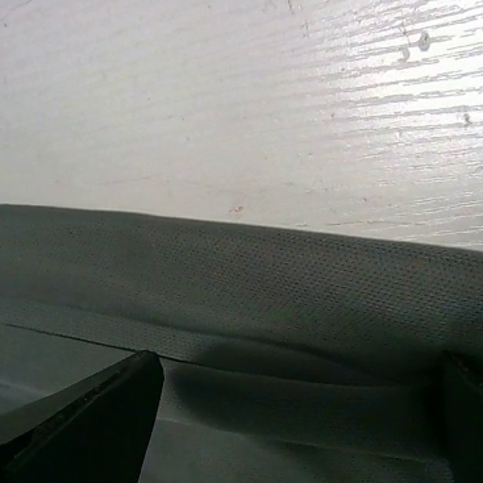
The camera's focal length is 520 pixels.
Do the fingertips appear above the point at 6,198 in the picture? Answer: no
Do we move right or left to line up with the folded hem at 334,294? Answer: right
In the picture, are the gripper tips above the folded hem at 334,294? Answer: no
